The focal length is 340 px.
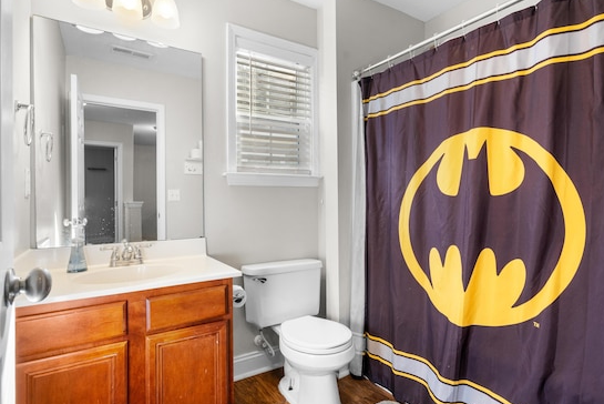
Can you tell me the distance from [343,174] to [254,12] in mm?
1201

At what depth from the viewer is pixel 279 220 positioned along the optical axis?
7.50 feet

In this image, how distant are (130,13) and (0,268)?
1.66 meters

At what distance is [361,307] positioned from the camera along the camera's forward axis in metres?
2.17

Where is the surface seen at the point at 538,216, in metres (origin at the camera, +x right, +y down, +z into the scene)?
(0.95, 0.06, 1.36)

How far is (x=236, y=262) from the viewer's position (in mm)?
2123

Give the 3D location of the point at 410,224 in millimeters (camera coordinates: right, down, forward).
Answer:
(615, 129, 1904)

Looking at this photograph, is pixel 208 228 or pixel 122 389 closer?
pixel 122 389

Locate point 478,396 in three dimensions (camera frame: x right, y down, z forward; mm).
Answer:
(812, 897, 1548)

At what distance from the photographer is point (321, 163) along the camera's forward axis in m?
2.36

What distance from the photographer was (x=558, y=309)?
1.33m

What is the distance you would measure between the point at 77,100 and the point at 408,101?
1.76 meters

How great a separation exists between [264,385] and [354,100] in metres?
1.90

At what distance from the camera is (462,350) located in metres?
1.60

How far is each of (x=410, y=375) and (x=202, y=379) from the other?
1.12 metres

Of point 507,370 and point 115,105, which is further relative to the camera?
point 115,105

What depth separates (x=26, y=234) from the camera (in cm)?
153

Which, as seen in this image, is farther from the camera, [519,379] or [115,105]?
[115,105]

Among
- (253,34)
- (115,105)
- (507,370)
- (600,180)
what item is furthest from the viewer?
(253,34)

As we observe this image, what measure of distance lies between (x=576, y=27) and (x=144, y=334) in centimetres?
208

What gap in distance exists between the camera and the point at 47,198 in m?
1.62

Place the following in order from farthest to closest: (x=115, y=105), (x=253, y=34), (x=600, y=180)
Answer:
(x=253, y=34) > (x=115, y=105) > (x=600, y=180)

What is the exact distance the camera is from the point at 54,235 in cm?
162
